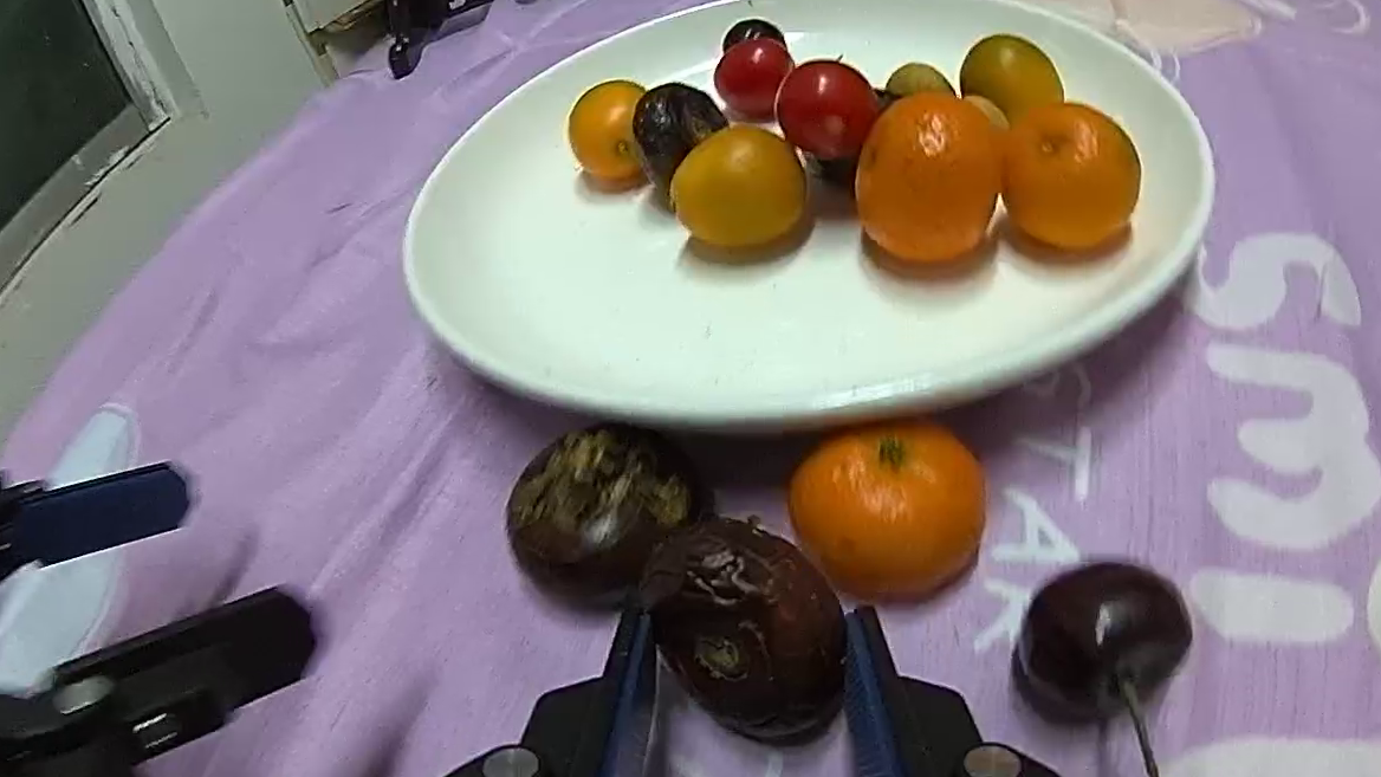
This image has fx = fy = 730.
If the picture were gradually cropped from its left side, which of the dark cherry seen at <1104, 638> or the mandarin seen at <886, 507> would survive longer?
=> the dark cherry
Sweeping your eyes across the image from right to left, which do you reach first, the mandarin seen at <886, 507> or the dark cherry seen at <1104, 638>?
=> the dark cherry
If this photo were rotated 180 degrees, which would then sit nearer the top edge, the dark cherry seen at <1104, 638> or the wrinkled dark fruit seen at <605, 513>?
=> the dark cherry
